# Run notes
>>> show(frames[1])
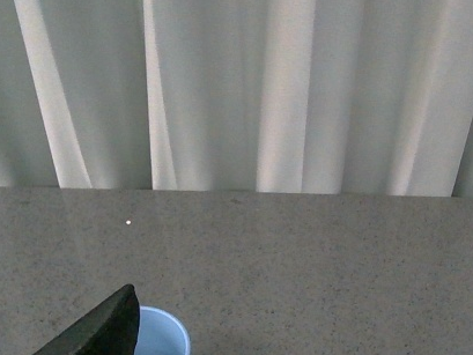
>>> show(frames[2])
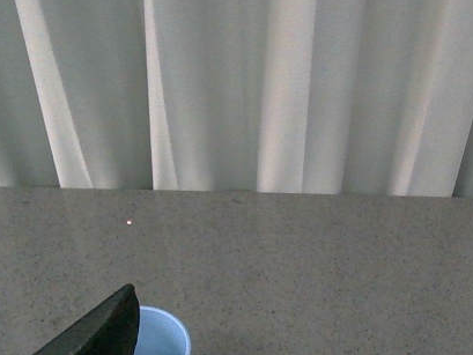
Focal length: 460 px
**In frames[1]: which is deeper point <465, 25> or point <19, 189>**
point <19, 189>

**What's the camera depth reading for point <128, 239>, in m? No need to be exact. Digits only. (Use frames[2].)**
0.57

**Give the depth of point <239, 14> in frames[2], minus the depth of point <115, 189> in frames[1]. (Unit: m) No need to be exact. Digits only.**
-0.11

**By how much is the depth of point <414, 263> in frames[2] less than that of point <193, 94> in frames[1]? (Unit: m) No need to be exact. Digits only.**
0.08

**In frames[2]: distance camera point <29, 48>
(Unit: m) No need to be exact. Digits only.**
0.57

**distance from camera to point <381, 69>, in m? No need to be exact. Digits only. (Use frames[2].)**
0.58

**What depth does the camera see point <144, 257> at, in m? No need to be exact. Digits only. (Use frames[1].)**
0.54

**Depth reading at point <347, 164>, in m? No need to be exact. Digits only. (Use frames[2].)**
0.65

